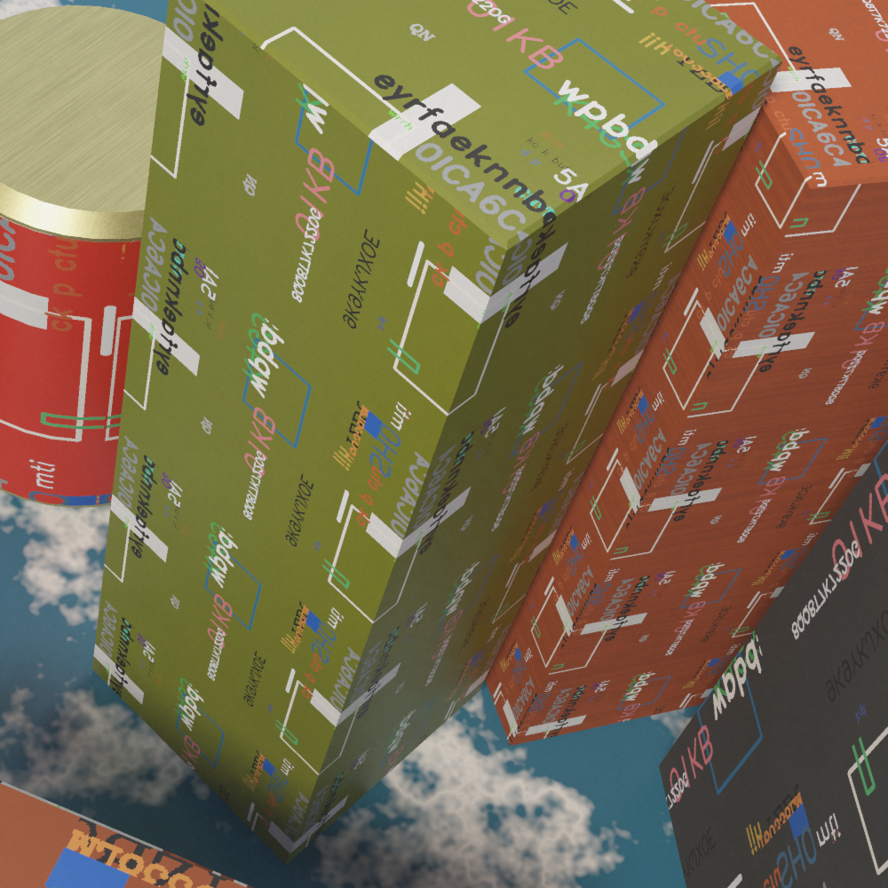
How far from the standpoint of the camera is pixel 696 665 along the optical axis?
1.421ft

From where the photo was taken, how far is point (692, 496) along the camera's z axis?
357 millimetres

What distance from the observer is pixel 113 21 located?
0.403 m

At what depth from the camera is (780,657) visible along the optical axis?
0.376 meters

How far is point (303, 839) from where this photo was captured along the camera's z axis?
1.315 ft

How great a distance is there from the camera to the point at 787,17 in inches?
12.04

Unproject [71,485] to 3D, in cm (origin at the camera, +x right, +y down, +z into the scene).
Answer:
(-9.4, 1.0, 43.9)

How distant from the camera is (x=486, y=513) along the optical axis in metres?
0.328

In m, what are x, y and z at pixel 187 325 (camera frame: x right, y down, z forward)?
(-0.046, -0.021, 0.308)

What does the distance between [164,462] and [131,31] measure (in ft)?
0.386

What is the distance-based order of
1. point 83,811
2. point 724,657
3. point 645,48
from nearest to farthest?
point 645,48, point 83,811, point 724,657

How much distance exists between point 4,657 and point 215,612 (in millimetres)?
87

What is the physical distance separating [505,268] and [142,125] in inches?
6.55

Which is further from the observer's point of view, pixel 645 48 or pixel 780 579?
pixel 780 579

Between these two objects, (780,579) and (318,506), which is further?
(780,579)

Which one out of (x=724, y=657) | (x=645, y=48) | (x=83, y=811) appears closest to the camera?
(x=645, y=48)

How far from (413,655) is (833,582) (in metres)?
0.088

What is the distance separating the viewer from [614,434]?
0.358 m

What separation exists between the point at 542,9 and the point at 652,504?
4.67 inches

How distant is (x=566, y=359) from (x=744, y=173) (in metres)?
0.044

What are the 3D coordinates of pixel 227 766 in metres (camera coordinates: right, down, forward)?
(-0.050, 0.074, 0.399)

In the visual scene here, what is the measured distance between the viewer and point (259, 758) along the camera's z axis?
38.4 cm
